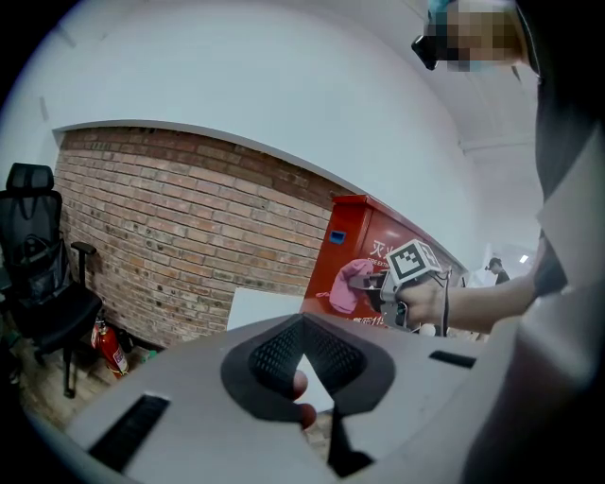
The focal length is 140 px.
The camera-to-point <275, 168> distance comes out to 0.663 m.
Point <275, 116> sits 0.483 m from the camera.
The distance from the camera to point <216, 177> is 0.589 m.
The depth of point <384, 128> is 0.645 m.
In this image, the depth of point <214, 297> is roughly 0.687 m.
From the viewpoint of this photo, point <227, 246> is 0.666 m away.
